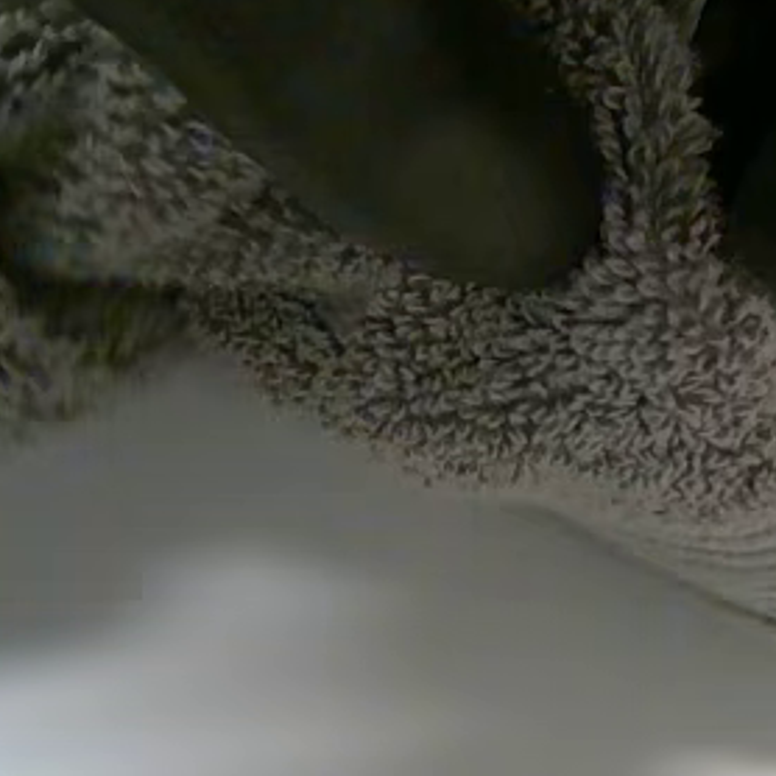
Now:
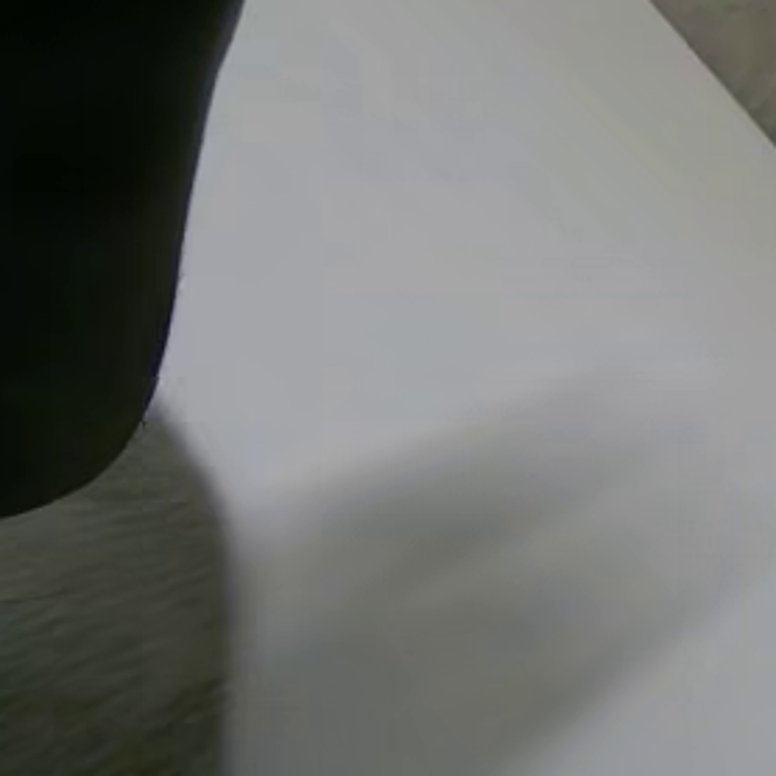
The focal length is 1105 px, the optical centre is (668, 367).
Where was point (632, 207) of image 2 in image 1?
out of view
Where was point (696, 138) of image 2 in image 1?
out of view
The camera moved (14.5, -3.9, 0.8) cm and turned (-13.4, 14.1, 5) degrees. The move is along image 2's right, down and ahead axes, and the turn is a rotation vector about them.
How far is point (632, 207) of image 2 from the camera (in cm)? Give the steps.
Same point in image 1: out of view, so can't triangulate
Estimated depth ≈ 51.8 cm
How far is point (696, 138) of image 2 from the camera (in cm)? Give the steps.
Same point in image 1: out of view, so can't triangulate
Estimated depth ≈ 61.2 cm
